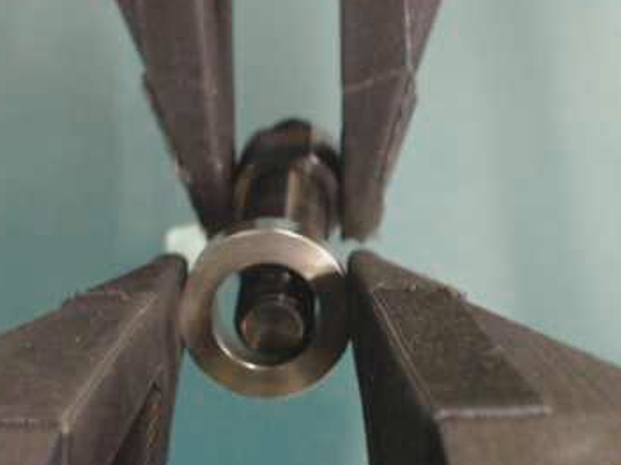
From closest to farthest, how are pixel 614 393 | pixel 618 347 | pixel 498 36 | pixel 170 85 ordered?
pixel 614 393, pixel 170 85, pixel 618 347, pixel 498 36

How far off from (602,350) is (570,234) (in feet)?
0.091

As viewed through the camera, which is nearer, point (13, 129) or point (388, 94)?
point (388, 94)

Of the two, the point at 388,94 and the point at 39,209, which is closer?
the point at 388,94

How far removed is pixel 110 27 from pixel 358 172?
0.150 m

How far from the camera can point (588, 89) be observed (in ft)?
0.880

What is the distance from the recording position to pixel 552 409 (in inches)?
3.26

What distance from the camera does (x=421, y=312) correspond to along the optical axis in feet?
0.384

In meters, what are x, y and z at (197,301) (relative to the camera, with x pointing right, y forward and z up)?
(-0.015, 0.149, -0.009)

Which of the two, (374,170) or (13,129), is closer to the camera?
(374,170)

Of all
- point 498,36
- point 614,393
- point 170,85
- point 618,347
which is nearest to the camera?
point 614,393

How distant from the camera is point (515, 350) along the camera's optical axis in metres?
0.101

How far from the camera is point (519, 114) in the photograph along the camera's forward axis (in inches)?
10.36

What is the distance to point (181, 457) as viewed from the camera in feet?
0.716

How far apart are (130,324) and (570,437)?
49 mm

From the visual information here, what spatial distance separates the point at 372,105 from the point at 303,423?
105 mm

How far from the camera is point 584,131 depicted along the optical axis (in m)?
0.262

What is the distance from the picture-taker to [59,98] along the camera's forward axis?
0.846ft

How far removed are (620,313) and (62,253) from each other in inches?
4.67

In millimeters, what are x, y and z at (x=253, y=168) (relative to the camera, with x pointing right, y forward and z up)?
(-7, 137, 8)

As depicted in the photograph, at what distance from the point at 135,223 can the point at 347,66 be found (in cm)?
11.9

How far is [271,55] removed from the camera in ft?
0.877

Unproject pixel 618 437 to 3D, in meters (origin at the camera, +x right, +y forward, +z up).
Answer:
(0.021, 0.079, -0.014)
